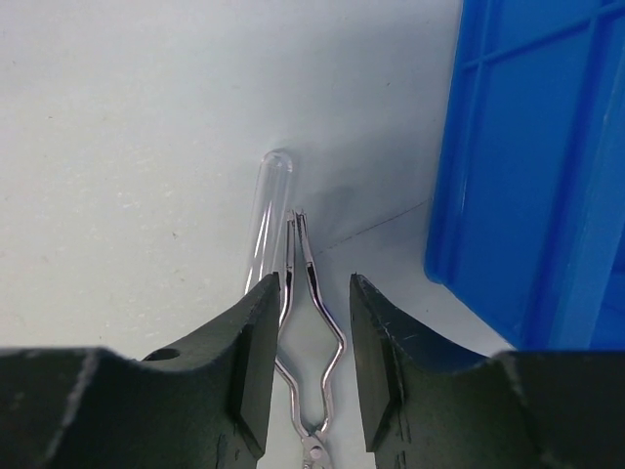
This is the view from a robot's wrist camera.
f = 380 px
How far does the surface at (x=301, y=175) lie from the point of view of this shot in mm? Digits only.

154

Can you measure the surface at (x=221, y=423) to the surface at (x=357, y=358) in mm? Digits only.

67

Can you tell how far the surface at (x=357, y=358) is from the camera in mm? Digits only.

123

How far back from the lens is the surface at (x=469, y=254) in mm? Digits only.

135

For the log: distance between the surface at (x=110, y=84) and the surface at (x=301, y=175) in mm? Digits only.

78

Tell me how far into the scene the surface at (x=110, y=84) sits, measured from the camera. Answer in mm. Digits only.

139

